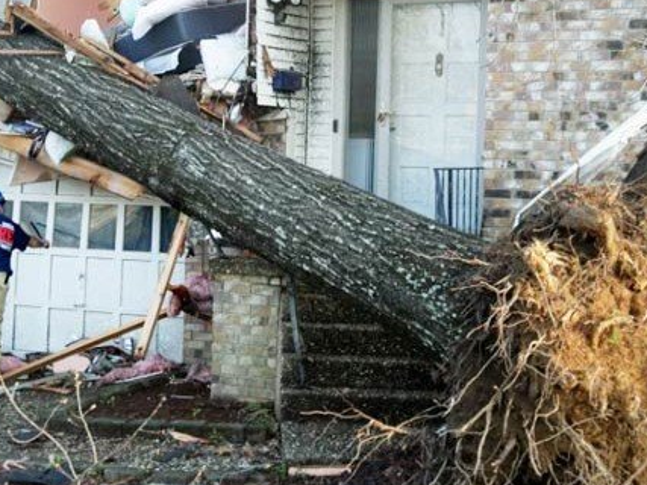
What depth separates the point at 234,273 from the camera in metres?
11.0

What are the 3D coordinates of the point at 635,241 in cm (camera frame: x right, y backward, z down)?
(148, -646, 0)

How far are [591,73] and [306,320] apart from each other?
283 cm

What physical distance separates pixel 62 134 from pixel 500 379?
4971mm

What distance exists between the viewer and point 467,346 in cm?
657

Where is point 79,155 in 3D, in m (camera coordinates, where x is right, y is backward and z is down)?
(-2.10, -11.62, -0.75)

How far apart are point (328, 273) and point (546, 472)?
2629 mm

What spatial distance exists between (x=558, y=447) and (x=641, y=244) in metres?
1.10

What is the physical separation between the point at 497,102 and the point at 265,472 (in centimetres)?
349

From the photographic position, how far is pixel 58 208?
43.9ft

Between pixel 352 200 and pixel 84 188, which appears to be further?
pixel 84 188

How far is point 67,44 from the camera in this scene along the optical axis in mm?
10606

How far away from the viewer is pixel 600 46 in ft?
33.2

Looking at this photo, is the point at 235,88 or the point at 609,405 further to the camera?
the point at 235,88

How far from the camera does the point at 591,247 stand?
640 centimetres

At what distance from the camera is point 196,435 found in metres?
10.1

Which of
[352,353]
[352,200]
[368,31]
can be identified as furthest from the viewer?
[368,31]

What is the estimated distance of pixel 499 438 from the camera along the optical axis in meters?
6.15

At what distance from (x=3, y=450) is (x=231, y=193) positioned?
267cm

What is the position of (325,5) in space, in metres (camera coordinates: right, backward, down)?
(0.01, -11.89, -2.08)

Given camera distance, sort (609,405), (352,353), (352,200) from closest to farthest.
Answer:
(609,405) → (352,200) → (352,353)

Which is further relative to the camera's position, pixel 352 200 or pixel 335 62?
pixel 335 62

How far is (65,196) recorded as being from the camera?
1333 cm
